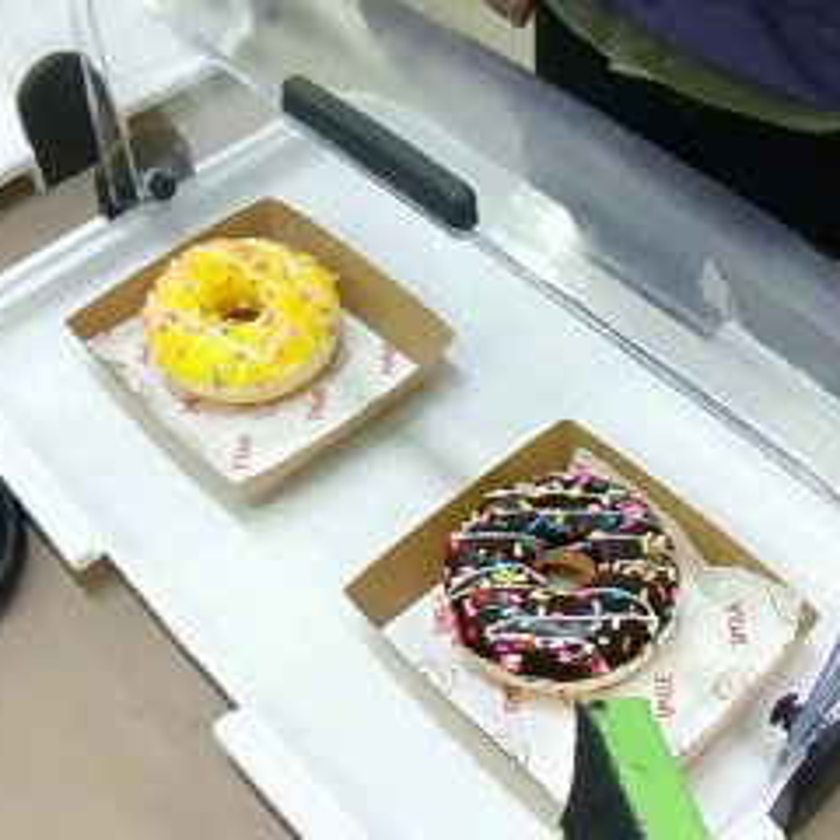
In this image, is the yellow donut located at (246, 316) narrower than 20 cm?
yep
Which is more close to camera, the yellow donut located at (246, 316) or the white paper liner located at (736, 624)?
I'd say the white paper liner.
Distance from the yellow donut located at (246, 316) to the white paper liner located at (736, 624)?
Around 10.7 in, point to point.
